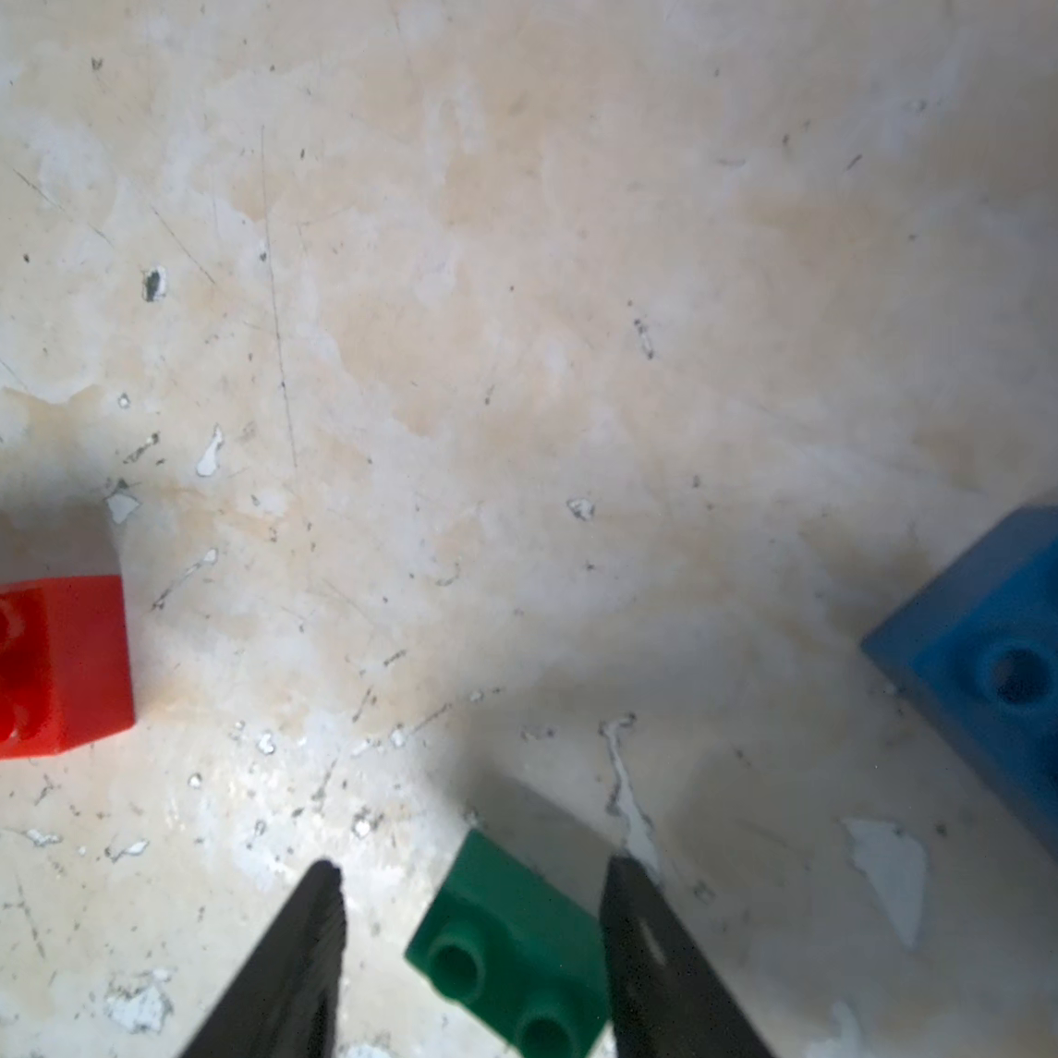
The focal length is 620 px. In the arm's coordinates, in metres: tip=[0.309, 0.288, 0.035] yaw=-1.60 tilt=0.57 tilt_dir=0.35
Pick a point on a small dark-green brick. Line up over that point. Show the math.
Small dark-green brick: at (508, 971)
Going straight down, the gripper lands at: (467, 875)
Offset right in the picture ≈ 0.007 m
Offset up in the picture ≈ -0.012 m
Picture right, in the arm's axes = (cos(yaw), sin(yaw)) = (cos(-1.60), sin(-1.60)) = (-0.029, -1.000)
Picture up, in the arm's axes = (-sin(yaw), cos(yaw)) = (1.000, -0.029)
Move = offset right × picture right + offset up × picture up = 0.007 × (-0.029, -1.000) + (-0.012) × (1.000, -0.029) = (-0.012, -0.007) m
New position = tip + move = (0.309, 0.288) + (-0.012, -0.007) = (0.297, 0.281) m
Distance to move = √((-0.012)² + (-0.007)²) = 0.014 m
Lined up already (within 0.02 m)? 0.014 < 0.02, so yes
